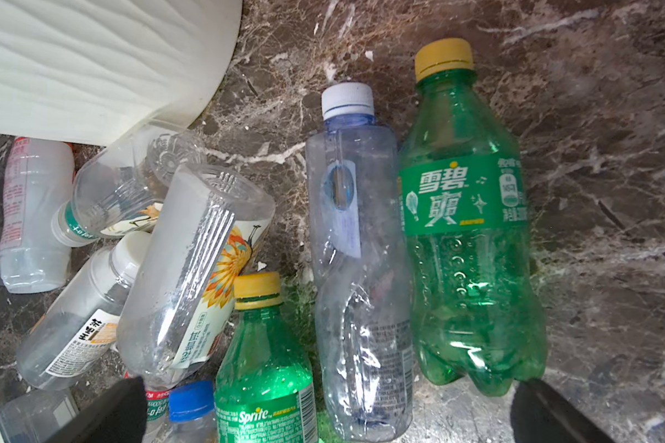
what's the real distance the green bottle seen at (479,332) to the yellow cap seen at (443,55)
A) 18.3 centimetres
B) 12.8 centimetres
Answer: B) 12.8 centimetres
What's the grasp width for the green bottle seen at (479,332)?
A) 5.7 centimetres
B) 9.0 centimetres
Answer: A) 5.7 centimetres
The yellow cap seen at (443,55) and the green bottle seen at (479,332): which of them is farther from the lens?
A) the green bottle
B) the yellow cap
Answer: B) the yellow cap
